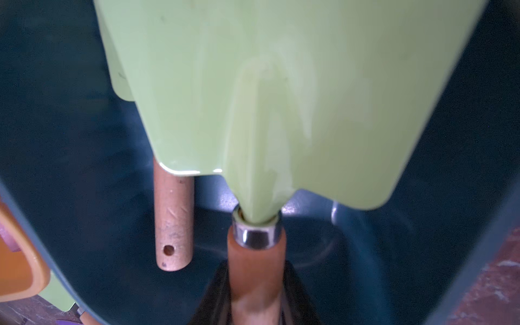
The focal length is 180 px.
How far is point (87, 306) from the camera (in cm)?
10.1
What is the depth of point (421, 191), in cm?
6.4
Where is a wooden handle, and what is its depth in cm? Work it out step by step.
Position in the image: (174, 188)
Endpoints: (154, 215), (192, 215)
Span in pixels = 192 - 154 = 38 px
Actual span ≈ 2.2 cm
Depth = focal length × actual span / span in pixels = 180 × 2.2 / 38 = 10.4 cm
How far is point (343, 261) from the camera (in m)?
0.116
